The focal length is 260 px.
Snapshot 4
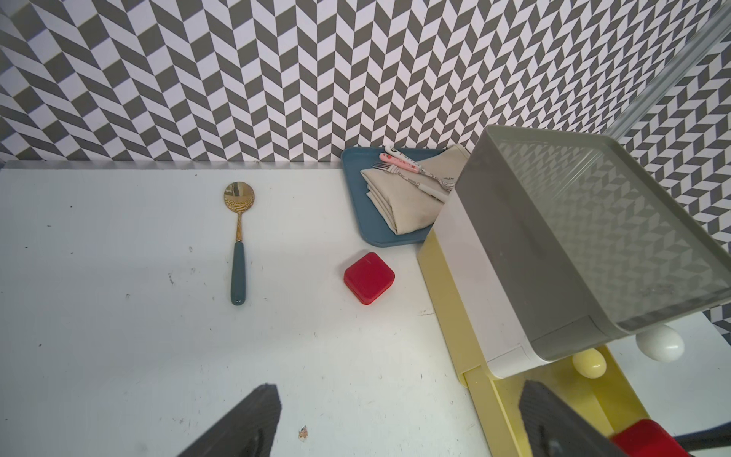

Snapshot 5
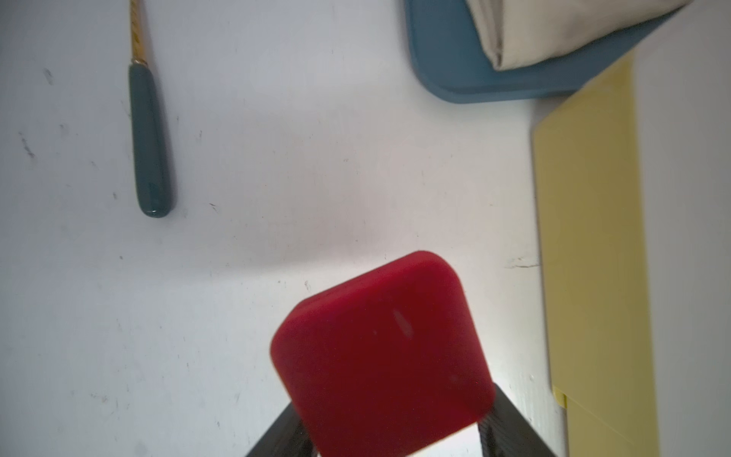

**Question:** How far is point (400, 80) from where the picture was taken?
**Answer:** approx. 183 mm

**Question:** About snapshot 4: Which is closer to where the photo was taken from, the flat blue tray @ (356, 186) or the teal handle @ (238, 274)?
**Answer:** the teal handle

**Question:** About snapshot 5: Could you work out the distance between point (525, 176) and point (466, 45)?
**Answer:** approx. 97 mm

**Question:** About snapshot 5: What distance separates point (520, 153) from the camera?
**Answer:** approx. 190 mm

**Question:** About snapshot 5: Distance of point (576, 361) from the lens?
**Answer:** approx. 167 mm

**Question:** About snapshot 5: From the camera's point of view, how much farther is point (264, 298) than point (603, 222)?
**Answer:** approx. 37 mm

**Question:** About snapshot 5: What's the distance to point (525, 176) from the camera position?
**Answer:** approx. 190 mm

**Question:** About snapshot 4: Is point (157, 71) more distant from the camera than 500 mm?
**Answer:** no

